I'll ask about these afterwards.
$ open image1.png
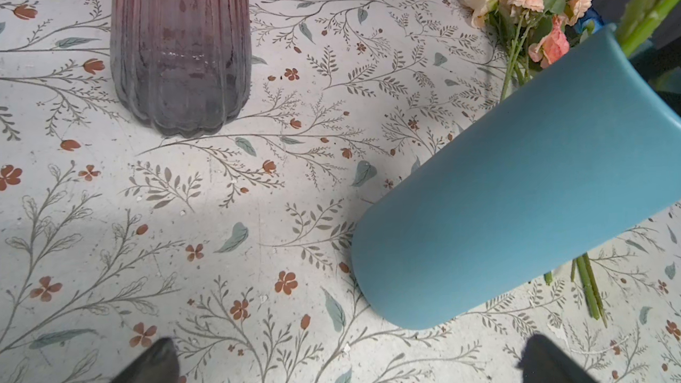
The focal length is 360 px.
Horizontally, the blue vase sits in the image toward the right.
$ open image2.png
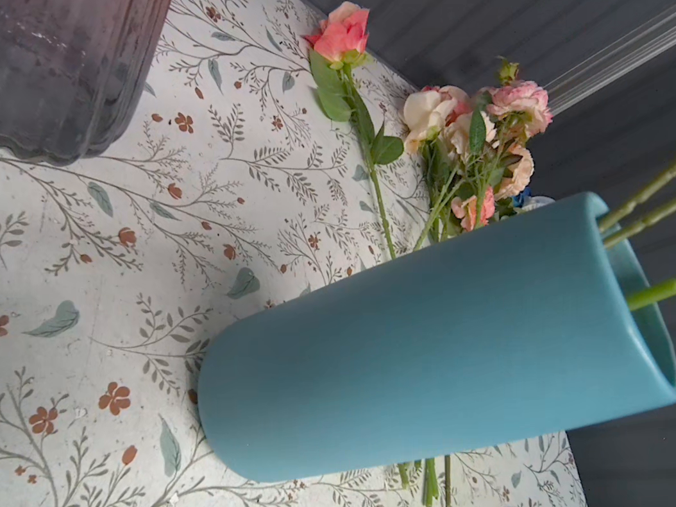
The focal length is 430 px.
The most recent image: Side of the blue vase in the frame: right.
